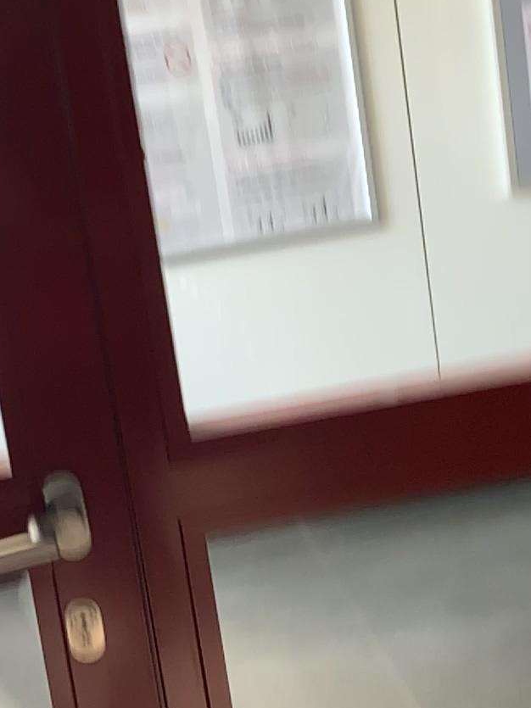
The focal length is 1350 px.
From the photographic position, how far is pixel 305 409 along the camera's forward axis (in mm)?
1161

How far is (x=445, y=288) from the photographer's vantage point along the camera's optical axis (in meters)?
3.95

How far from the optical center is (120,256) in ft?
3.56

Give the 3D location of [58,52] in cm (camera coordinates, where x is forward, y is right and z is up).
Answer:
(104, -16, 24)

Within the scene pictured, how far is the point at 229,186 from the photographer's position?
380cm

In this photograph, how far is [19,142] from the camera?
3.46 feet

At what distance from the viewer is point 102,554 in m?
1.13

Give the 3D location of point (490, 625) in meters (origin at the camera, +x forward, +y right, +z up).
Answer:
(3.26, 0.53, -0.64)

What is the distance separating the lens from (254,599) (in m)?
3.58

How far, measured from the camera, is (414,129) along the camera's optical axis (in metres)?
3.86

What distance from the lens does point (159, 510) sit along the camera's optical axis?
3.74 feet
